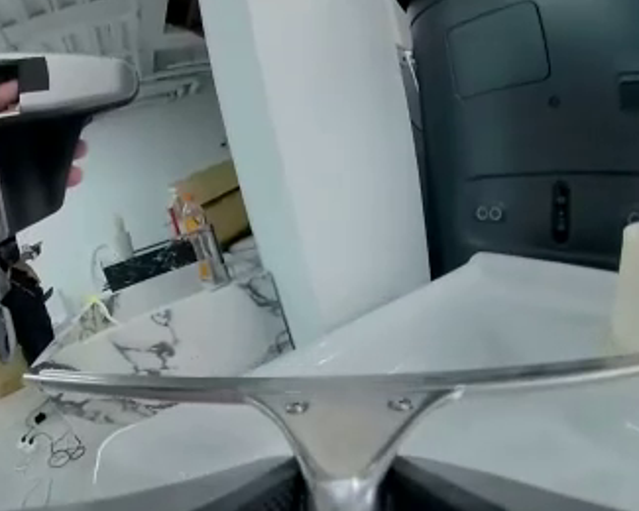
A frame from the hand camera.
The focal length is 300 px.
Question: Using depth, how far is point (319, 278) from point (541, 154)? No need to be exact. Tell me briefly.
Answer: Approximately 36 cm.

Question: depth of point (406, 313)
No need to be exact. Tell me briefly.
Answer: Somewhere near 29 cm.

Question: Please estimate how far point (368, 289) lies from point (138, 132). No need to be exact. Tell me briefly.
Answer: It's about 373 cm.

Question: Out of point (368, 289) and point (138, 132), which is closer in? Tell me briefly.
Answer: Point (368, 289), by the look of it.

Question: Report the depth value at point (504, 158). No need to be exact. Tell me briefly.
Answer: Roughly 40 cm.

